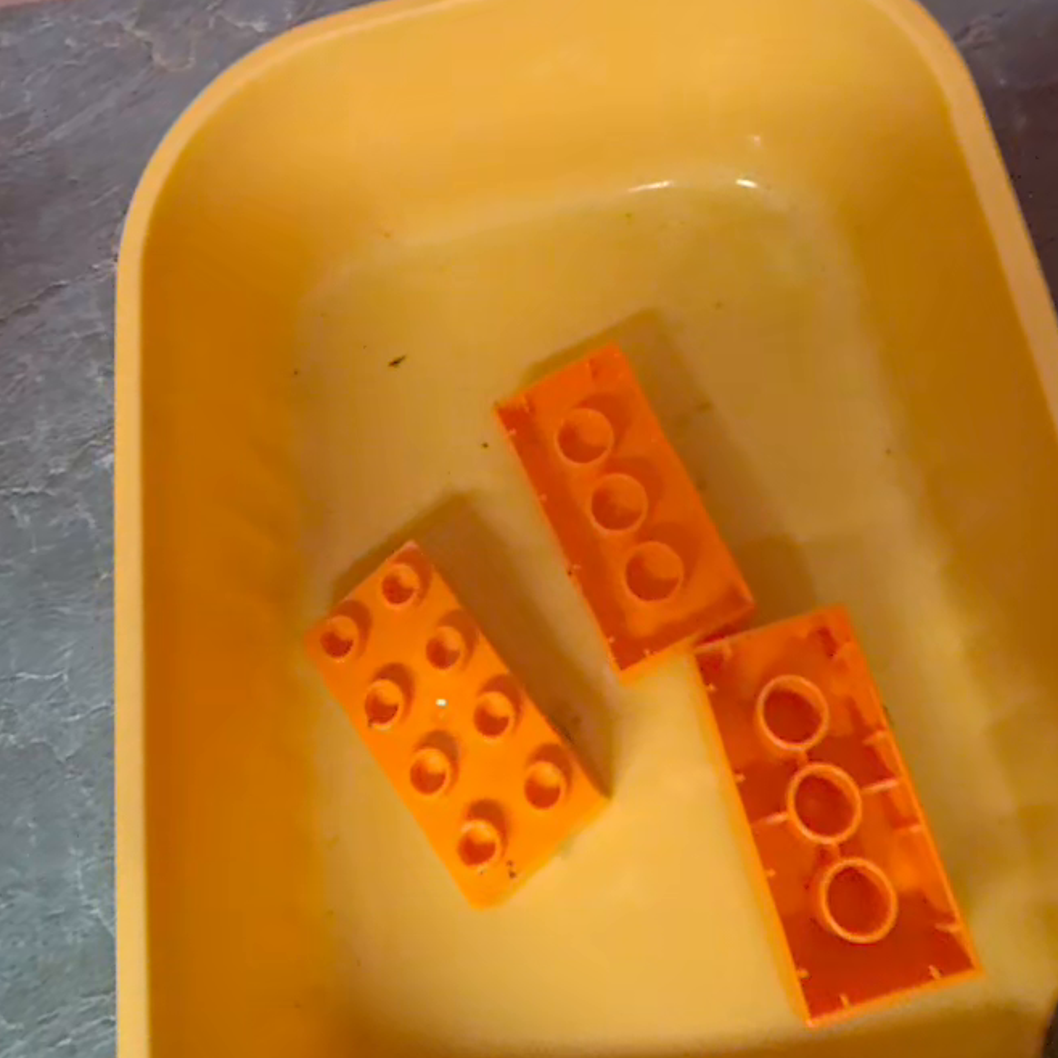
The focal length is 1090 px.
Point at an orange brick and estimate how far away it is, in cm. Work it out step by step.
Pixel: (851, 881)
Edge pixels: (742, 839), (912, 785)
Span in pixels = sqrt((912 - 742)**2 + (839 - 785)**2) = 178 px
True span ~ 3.2 cm
Depth = focal length * true span / span in pixels = 1090 * 3.2 / 178 = 19.6 cm
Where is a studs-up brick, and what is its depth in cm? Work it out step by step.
Pixel: (487, 775)
Edge pixels: (347, 595), (546, 860)
Span in pixels = sqrt((546 - 347)**2 + (860 - 595)**2) = 331 px
True span ~ 6.4 cm
Depth = focal length * true span / span in pixels = 1090 * 6.4 / 331 = 21.1 cm
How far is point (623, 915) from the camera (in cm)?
21.8
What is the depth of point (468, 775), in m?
0.213
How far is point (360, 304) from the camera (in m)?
0.271
